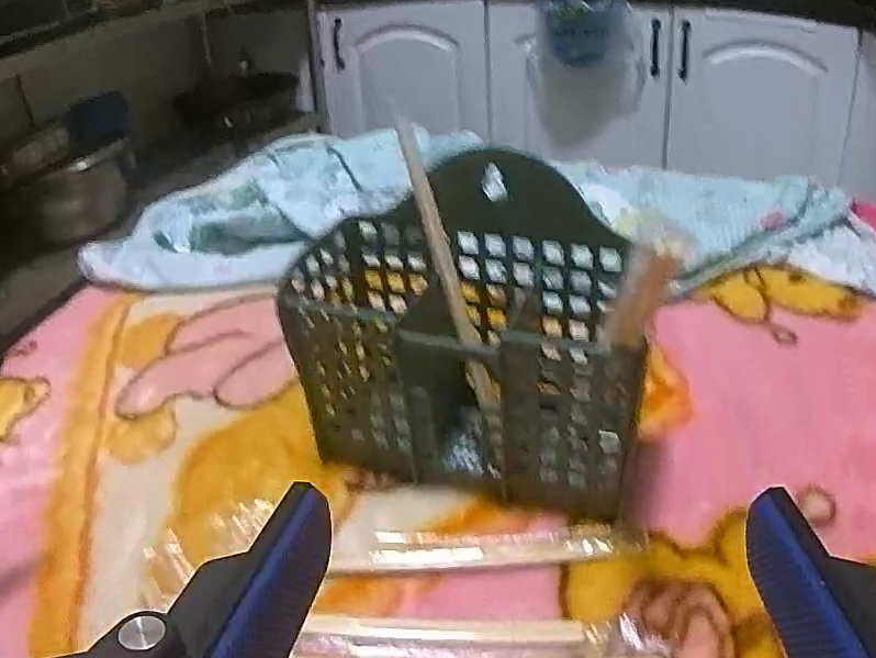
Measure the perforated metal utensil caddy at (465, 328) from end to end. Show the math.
Physical size ~ 17.7 cm
Edge pixels: (432, 483), (504, 149)
Size in pixels = sqrt((504 - 432)**2 + (483 - 149)**2) = 342 px
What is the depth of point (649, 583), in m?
0.300
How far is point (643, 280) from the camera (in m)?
0.228
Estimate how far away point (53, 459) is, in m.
0.355
